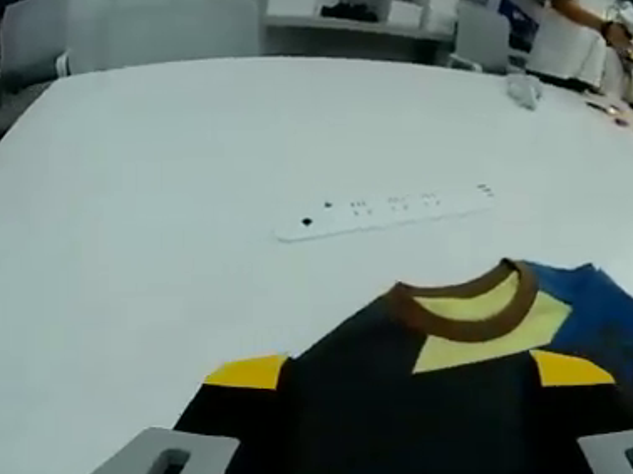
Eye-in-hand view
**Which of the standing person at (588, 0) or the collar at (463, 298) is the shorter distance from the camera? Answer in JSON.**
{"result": "collar"}

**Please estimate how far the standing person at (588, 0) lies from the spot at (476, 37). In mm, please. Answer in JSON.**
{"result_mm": 1010}

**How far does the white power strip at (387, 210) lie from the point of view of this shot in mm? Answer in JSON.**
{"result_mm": 353}

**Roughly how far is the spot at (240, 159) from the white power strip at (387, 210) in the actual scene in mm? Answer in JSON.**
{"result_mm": 181}

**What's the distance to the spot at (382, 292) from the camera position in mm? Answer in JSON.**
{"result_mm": 274}

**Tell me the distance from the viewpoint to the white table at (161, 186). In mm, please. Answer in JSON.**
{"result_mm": 354}

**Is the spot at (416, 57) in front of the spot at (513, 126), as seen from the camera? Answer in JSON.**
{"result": false}

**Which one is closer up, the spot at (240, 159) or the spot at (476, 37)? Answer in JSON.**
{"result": "spot at (240, 159)"}

